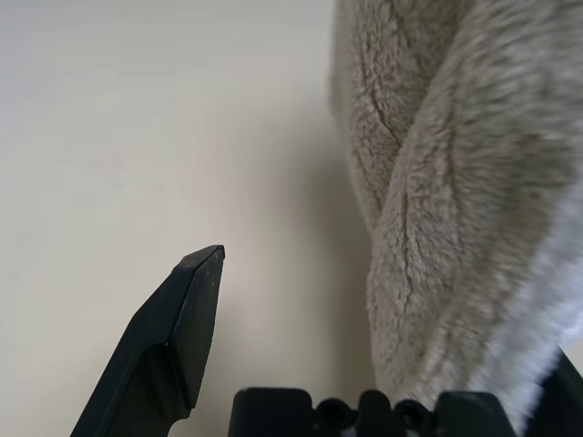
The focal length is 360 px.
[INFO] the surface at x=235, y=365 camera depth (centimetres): 18
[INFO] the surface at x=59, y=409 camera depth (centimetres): 17
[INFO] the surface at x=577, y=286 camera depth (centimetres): 7
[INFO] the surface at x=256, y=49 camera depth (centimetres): 43
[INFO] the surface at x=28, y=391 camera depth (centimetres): 17
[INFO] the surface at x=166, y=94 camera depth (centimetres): 36
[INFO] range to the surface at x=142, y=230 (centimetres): 24
